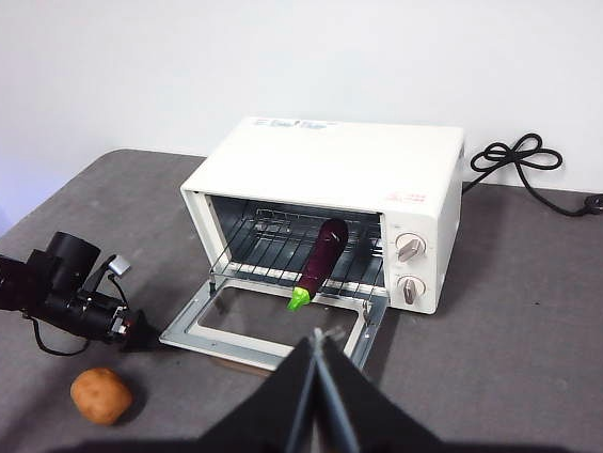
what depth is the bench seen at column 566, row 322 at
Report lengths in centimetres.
66.9 centimetres
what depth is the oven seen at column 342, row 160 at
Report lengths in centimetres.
66.5 centimetres
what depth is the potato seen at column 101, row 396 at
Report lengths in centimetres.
61.5 centimetres
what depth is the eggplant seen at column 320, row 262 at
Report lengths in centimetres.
65.7 centimetres
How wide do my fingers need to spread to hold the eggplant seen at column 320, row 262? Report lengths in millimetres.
36 millimetres
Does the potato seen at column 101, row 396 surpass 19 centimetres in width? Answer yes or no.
no
